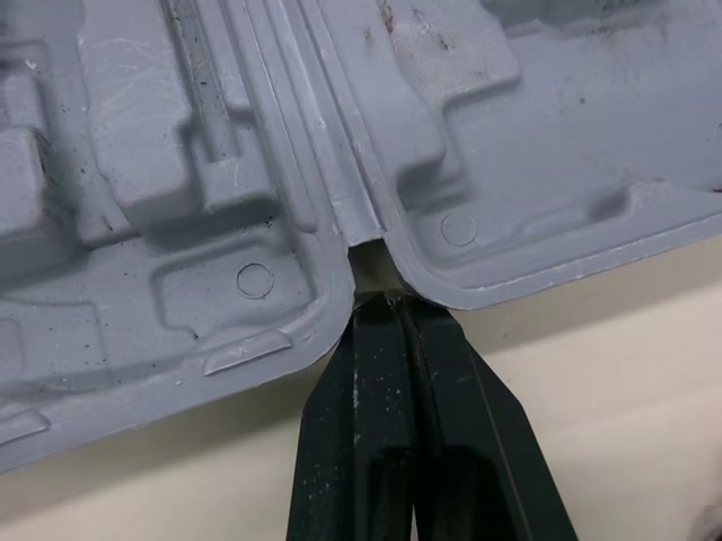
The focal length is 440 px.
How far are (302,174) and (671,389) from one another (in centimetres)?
10.7

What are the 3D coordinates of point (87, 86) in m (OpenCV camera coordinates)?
(-0.058, -0.041, 0.094)

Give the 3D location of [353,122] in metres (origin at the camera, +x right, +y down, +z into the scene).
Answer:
(-0.001, -0.032, 0.092)

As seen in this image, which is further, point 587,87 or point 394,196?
point 587,87

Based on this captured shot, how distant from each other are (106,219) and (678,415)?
0.493ft

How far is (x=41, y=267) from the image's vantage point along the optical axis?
0.101 meters

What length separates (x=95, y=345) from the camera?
10.0 cm

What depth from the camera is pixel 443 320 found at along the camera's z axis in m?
0.077

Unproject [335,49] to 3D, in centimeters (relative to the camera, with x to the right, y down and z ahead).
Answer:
(-0.5, -4.9, 9.5)

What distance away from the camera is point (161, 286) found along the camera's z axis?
0.341ft

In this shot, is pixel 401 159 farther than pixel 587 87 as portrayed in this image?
No

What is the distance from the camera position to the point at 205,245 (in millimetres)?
107

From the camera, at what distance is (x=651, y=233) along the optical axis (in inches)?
3.35

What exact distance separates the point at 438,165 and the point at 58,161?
0.090m

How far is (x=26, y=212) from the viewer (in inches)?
3.46

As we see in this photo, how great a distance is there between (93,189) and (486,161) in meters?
0.098

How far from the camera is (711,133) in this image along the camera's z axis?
0.118m

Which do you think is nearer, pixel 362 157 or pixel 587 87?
pixel 362 157

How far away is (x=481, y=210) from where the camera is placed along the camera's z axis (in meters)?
0.111

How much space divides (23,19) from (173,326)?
90 millimetres

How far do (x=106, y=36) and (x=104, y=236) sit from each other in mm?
45
